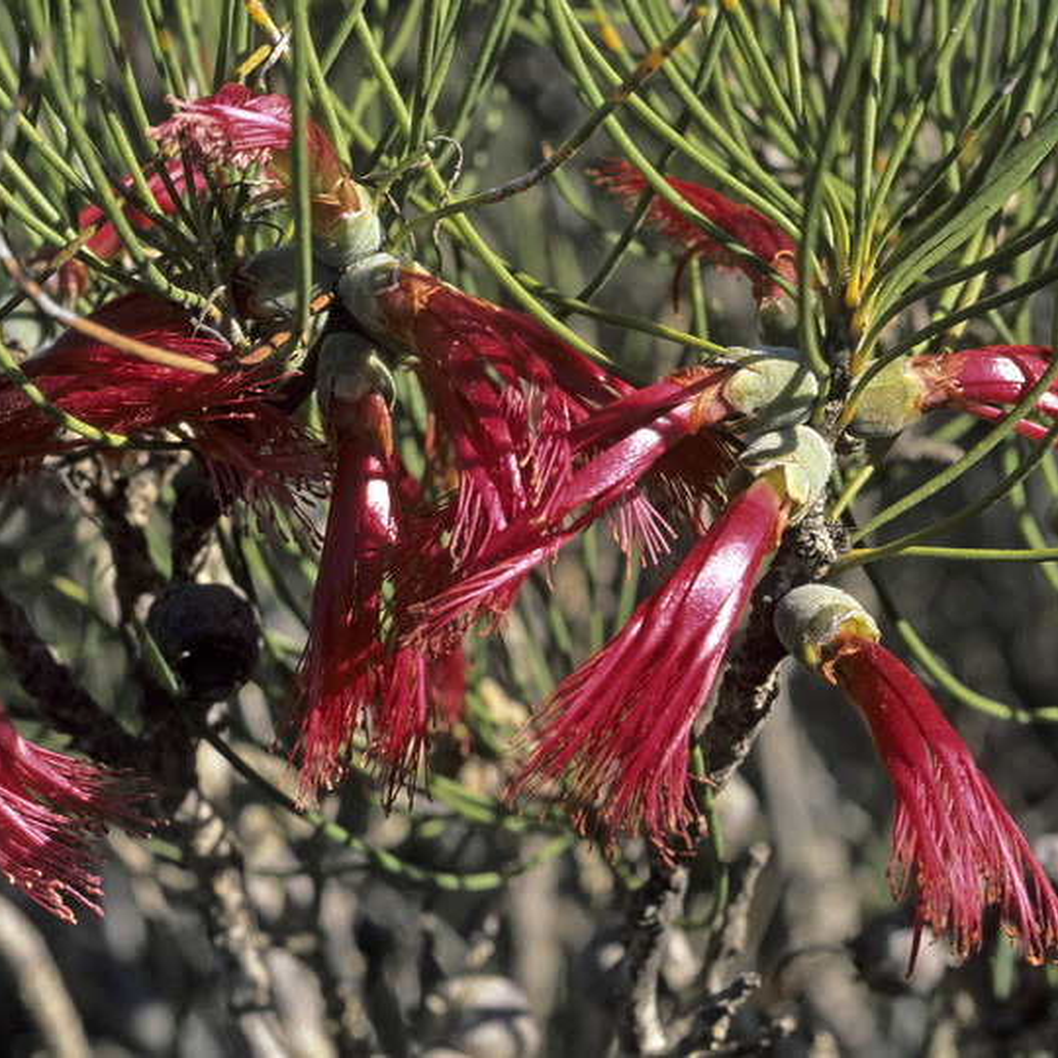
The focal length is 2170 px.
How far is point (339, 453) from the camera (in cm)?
17.0
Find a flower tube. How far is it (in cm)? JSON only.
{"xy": [106, 404], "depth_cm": 17.1}
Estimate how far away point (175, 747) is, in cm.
21.2
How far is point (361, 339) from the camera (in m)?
0.17
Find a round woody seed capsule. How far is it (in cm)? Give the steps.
Location: (206, 637)
Opposite edges: (175, 584), (236, 690)
Apparent size = √((236 − 175)² + (690 − 584)²) = 122 px
Actual size ≈ 1.1 cm
Distance = focal length × actual size / apparent size = 2170 × 1.1 / 122 = 19.6 cm
